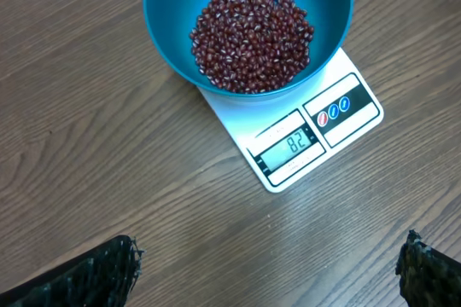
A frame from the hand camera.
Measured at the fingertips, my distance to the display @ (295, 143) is 0.202 m.
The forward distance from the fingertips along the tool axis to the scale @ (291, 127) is 0.202 m.
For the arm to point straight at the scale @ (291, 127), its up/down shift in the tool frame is 0.030 m down.
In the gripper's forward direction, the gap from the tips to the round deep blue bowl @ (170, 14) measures 0.208 m.
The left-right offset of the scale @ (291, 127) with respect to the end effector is 0.022 m to the right.
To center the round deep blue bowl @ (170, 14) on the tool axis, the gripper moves 0.091 m to the left and 0.077 m up.
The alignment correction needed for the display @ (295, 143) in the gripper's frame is 0.026 m to the right and 0.045 m down.
